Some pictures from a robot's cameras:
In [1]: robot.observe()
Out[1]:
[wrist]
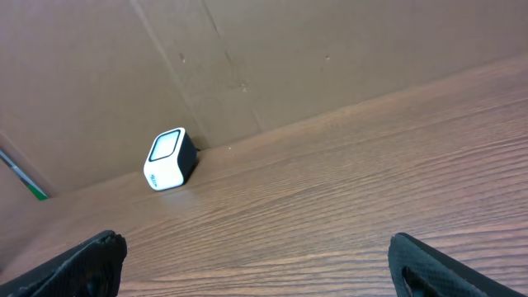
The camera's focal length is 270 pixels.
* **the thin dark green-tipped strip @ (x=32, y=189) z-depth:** 88.4 cm
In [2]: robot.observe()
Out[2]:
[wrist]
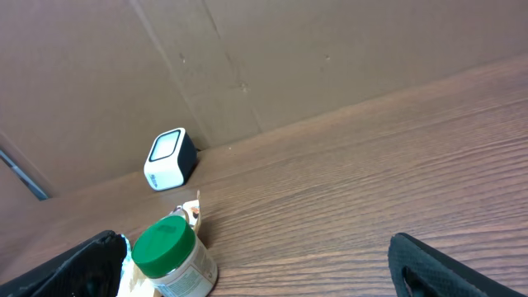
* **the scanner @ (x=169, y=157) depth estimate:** 56.9 cm
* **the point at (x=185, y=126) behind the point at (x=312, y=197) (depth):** 30.2 cm
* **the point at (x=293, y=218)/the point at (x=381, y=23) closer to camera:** The point at (x=293, y=218)
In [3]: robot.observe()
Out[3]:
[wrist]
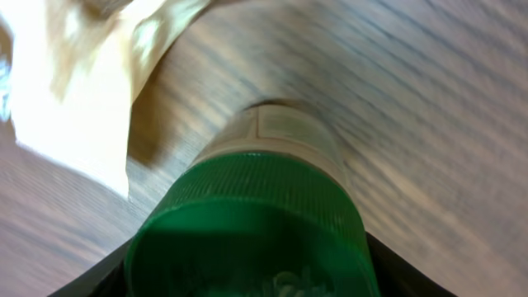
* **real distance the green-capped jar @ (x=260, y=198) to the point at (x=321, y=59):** 9.7 cm
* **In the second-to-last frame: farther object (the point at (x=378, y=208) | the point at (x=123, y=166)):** The point at (x=123, y=166)
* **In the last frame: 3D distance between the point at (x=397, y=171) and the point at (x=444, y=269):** 7.5 cm
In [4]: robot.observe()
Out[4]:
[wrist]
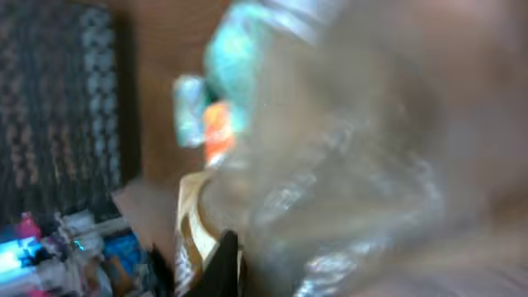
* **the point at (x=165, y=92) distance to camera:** 41.4 cm
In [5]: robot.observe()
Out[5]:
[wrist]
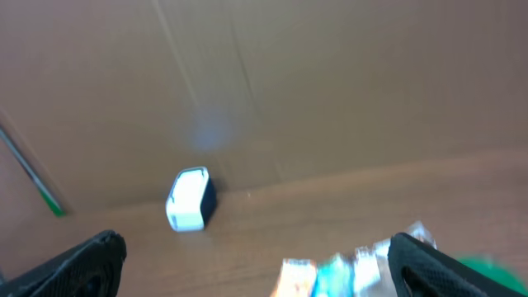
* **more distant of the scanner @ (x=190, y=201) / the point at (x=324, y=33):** The scanner @ (x=190, y=201)
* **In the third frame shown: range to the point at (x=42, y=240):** 19.8 cm
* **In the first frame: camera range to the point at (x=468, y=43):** 50.1 cm
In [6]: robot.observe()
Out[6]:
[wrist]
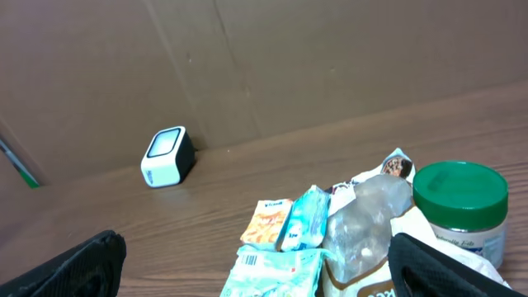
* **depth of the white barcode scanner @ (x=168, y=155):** 56.0 cm
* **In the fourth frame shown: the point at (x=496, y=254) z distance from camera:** 14.0 cm
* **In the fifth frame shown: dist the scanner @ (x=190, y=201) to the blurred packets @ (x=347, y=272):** 37.4 cm
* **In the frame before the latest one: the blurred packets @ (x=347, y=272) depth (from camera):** 34.3 cm
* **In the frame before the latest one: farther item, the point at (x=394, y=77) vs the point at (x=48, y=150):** The point at (x=48, y=150)
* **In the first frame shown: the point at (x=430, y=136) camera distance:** 39.4 cm
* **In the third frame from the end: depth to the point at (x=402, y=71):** 16.3 cm
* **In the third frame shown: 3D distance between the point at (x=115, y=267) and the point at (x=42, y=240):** 18.8 cm
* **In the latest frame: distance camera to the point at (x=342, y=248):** 27.7 cm
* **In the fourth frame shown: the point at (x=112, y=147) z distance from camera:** 48.7 cm
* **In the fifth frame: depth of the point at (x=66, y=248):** 71.1 cm
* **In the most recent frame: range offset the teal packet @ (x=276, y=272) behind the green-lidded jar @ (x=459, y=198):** 6.4 cm
